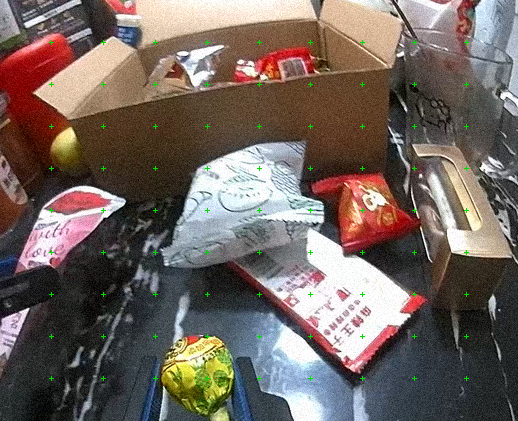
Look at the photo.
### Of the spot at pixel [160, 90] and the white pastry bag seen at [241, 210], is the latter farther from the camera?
Nope.

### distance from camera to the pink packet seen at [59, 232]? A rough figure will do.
Approx. 18 cm.

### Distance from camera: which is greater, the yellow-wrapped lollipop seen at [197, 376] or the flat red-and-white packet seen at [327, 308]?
The flat red-and-white packet.

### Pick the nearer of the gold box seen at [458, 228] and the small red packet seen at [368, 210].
The gold box.

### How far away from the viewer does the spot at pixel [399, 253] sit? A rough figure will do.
Approx. 21 cm.

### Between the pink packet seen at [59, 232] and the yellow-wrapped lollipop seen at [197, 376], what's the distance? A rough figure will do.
Approx. 13 cm.

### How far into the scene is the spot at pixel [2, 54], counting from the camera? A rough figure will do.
Approx. 27 cm.

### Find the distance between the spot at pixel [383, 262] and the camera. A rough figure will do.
Approx. 20 cm.

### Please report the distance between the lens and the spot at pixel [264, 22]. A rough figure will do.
Approx. 40 cm.

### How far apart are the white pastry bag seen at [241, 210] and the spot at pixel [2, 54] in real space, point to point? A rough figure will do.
Approx. 32 cm.

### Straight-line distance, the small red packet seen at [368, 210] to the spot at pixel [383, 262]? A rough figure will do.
Approx. 3 cm.

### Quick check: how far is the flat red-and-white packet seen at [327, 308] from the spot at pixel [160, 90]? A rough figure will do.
Approx. 27 cm.

